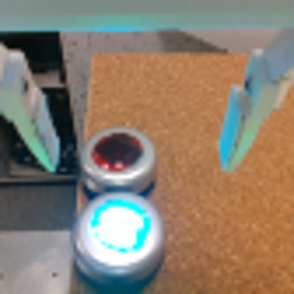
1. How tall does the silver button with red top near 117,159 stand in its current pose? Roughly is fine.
0.04 meters
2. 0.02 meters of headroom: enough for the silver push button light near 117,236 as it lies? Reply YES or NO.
NO
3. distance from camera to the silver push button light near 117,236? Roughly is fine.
0.26 meters
